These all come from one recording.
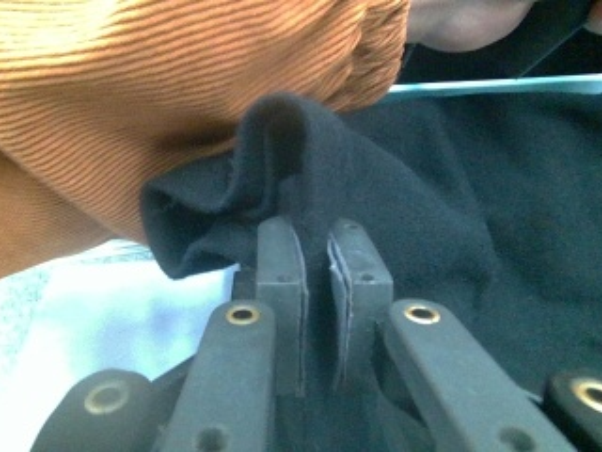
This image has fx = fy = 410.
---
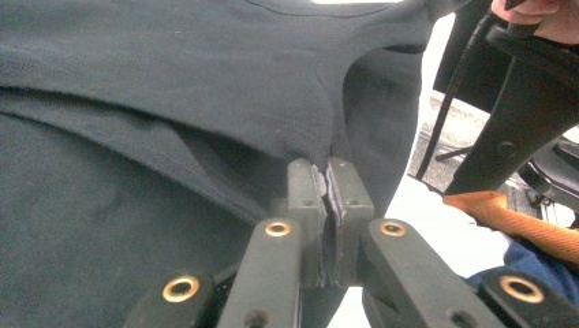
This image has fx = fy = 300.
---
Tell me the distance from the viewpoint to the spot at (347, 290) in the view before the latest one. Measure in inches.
~3.2 inches

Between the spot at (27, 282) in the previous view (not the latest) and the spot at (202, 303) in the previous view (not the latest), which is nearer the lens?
the spot at (202, 303) in the previous view (not the latest)

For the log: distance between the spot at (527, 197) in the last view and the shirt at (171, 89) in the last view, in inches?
~60.1 inches

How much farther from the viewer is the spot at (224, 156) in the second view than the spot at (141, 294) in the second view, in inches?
~1.9 inches

